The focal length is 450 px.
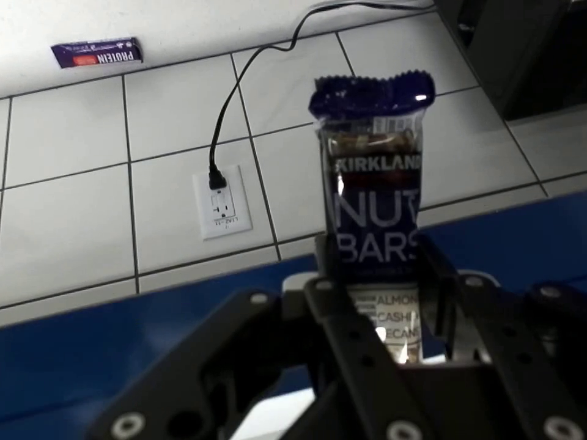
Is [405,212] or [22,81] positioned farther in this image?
[22,81]

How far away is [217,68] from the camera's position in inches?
32.09

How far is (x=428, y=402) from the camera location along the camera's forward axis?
0.277 ft

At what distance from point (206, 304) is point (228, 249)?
1.296ft

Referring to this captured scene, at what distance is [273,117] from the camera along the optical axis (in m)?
0.756

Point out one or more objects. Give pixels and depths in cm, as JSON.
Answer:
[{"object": "chocolate bar", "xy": [377, 184], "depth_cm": 14.4}]

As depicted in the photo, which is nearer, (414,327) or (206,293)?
(414,327)

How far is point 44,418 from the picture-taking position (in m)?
0.230

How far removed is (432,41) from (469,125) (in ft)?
0.660

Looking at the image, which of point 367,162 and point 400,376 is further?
point 367,162

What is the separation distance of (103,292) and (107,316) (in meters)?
0.404

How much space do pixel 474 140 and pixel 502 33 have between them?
20.1 centimetres

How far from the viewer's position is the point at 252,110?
76.3 cm

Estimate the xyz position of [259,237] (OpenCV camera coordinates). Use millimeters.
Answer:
(-50, 25, 654)

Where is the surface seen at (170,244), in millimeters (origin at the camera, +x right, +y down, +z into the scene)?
(-180, 36, 654)

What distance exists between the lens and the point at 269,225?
2.171ft

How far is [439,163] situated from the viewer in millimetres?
700

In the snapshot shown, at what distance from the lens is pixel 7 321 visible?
1.996 feet
